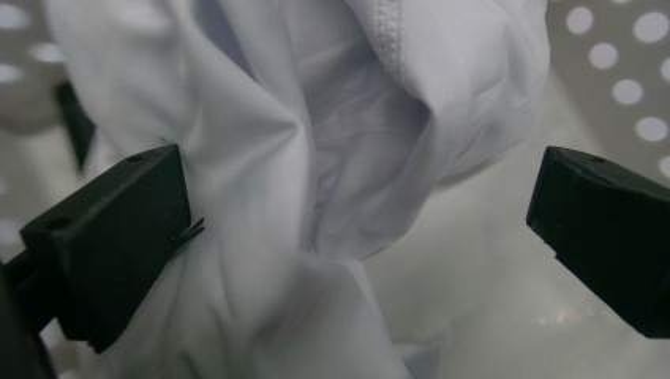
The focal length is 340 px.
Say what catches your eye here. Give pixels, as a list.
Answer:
- cloth (331,158)

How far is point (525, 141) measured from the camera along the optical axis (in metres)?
0.134

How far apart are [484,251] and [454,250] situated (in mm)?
12

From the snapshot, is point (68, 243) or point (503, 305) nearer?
point (68, 243)

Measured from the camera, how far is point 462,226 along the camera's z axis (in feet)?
0.414

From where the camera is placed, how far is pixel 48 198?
11.4 cm

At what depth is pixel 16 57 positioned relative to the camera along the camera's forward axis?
0.312 ft

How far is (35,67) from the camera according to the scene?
0.102 meters

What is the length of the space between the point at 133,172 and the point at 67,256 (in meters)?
0.023

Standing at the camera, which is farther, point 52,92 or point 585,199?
point 52,92

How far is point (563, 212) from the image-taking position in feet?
0.255

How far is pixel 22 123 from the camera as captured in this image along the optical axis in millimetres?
114

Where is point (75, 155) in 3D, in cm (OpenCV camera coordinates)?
(-8.9, -1.2, 11.6)

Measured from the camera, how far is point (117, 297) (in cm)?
6.3

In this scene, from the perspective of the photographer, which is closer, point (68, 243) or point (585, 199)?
point (68, 243)

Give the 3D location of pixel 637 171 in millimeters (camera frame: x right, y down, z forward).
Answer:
(112, -7, 126)

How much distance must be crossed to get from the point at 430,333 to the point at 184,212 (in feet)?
0.298

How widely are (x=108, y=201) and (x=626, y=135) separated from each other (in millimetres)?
161
